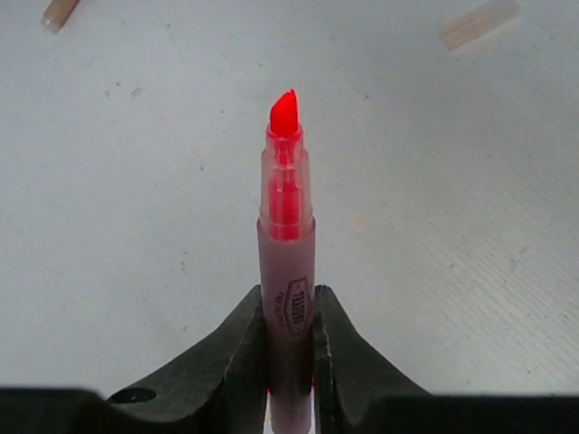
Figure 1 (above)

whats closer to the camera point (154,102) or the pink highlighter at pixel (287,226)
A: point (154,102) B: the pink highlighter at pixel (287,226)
B: the pink highlighter at pixel (287,226)
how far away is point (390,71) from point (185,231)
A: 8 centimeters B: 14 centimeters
B: 14 centimeters
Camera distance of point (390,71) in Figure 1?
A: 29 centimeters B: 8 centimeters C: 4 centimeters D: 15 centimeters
A: 29 centimeters
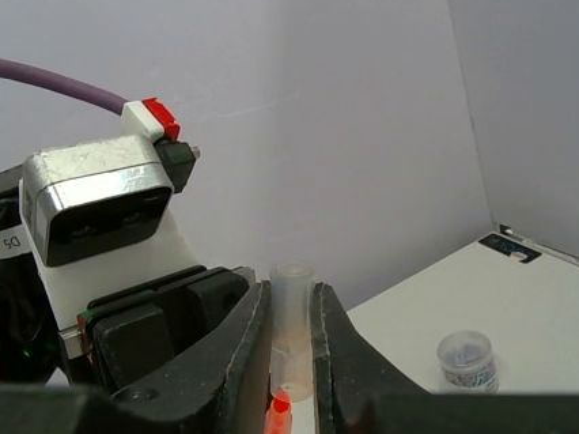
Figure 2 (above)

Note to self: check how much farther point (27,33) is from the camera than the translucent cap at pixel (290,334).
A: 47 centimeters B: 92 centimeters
A: 47 centimeters
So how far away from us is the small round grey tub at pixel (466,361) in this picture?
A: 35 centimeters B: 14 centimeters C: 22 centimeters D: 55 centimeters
D: 55 centimeters
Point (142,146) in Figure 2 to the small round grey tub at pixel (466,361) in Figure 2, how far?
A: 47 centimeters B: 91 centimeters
A: 47 centimeters
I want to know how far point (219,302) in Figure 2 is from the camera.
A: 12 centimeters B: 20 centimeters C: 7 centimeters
B: 20 centimeters
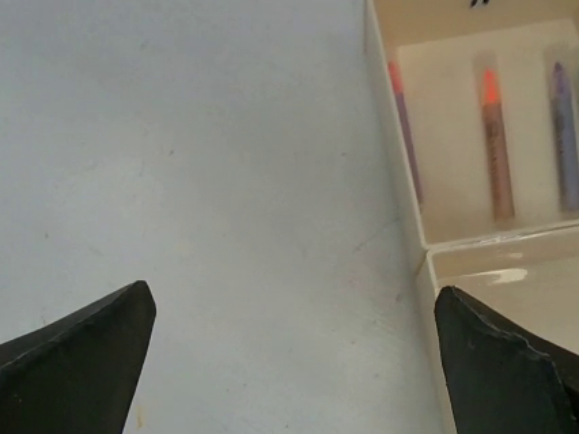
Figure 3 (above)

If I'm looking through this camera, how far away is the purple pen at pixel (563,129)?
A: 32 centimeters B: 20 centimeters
A: 32 centimeters
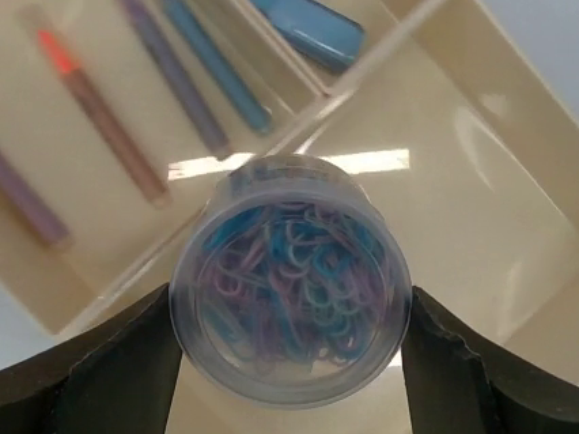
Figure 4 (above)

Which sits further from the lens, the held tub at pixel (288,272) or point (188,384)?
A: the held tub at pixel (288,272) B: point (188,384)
B: point (188,384)
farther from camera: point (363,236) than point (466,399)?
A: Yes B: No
A: Yes
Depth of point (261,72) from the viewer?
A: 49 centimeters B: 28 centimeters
B: 28 centimeters
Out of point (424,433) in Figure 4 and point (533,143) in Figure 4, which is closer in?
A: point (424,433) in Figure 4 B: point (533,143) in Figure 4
A: point (424,433) in Figure 4
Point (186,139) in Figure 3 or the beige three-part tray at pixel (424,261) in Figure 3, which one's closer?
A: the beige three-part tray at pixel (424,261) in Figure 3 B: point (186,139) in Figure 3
A: the beige three-part tray at pixel (424,261) in Figure 3
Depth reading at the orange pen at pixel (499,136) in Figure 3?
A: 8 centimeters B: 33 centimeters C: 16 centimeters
B: 33 centimeters
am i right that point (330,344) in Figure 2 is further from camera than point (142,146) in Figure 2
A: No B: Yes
A: No
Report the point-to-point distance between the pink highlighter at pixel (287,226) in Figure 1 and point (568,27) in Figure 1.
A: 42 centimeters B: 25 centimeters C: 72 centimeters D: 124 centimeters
B: 25 centimeters
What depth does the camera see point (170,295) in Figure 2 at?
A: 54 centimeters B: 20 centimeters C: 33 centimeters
B: 20 centimeters
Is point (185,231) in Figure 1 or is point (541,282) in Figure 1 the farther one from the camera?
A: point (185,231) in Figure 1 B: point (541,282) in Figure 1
A: point (185,231) in Figure 1
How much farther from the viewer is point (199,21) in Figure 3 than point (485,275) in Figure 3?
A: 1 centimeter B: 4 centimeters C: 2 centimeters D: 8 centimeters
D: 8 centimeters
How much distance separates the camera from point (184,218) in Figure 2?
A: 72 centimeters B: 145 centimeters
A: 72 centimeters
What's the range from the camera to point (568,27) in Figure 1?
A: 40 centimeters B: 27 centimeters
B: 27 centimeters
